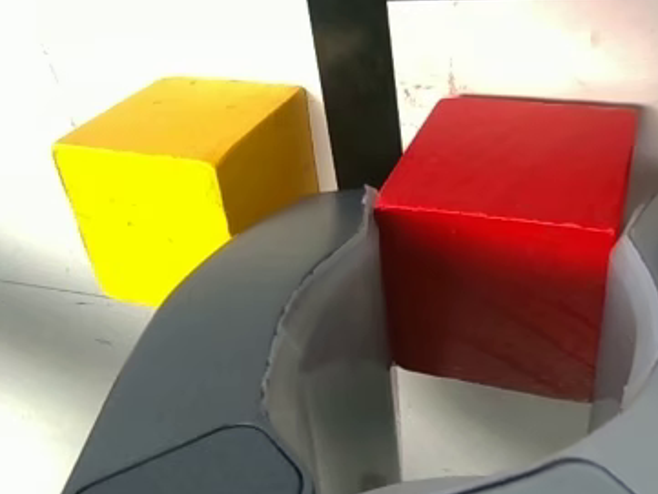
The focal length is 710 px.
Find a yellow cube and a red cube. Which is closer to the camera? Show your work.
Yellow cube: pixel (190, 161), depth ≈ 13.6 cm
Red cube: pixel (498, 212), depth ≈ 10.8 cm
Compare the depths: 10.8 < 13.6
Answer: red cube
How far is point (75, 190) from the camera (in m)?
0.151
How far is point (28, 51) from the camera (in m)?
0.187
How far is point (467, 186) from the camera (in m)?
0.115
